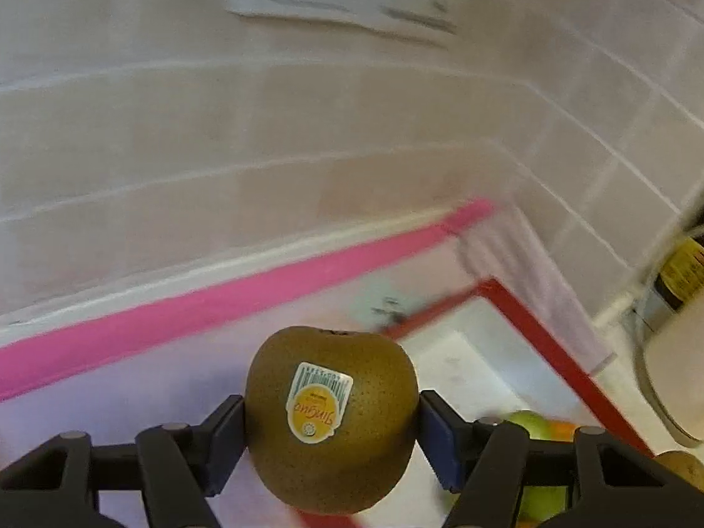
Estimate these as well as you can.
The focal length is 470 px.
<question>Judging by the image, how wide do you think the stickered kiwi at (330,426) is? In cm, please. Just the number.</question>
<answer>4.8</answer>
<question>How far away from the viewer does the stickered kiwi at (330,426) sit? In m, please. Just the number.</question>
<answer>0.120</answer>
